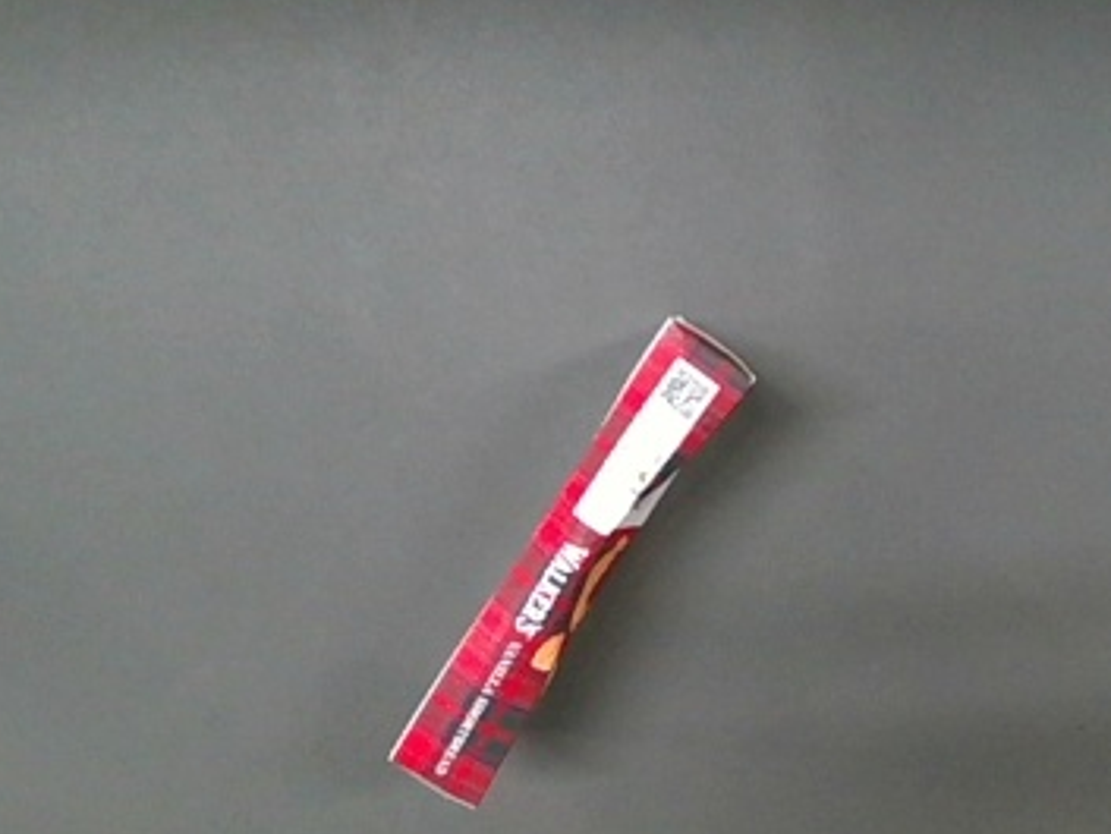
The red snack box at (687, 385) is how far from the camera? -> 475 mm.
